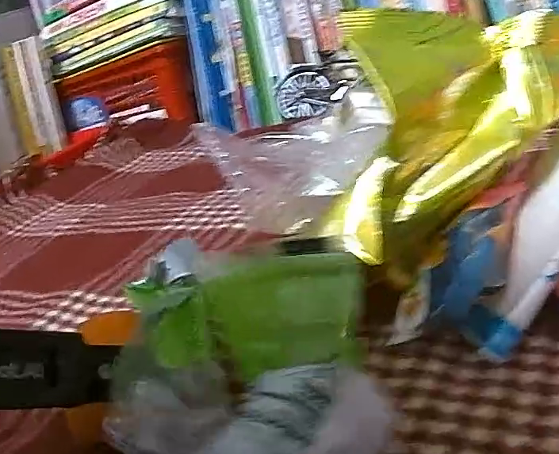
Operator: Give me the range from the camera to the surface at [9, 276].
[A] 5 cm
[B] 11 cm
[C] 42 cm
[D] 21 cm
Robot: C
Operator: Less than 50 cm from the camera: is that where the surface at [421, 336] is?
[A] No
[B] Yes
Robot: B
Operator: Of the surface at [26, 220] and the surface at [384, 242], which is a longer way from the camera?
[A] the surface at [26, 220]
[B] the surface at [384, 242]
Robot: A
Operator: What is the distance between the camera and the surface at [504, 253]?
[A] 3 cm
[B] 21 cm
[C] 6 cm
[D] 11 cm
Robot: B
